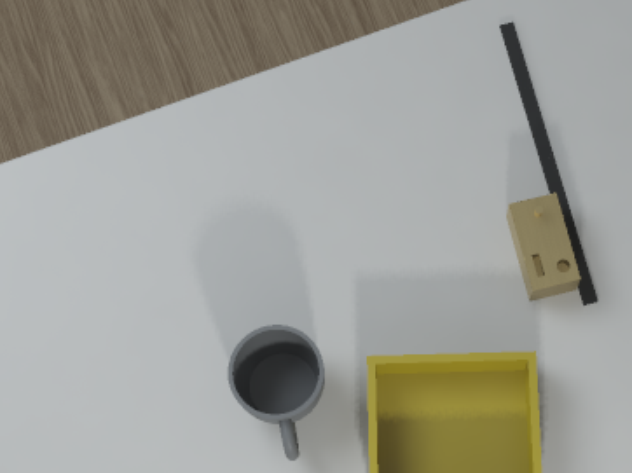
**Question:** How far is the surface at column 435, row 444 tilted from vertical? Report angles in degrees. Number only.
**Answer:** 90

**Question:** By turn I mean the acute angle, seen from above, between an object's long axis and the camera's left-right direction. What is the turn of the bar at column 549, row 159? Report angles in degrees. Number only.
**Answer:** 76

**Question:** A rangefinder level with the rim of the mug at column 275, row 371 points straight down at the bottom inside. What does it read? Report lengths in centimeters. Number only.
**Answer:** 5.9

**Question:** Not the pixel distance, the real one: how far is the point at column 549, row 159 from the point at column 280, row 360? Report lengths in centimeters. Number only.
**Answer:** 27.8

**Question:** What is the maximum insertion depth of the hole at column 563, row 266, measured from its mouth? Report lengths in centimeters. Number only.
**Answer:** 1.0

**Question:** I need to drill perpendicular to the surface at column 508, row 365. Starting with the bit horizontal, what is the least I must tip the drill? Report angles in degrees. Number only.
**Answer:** 5

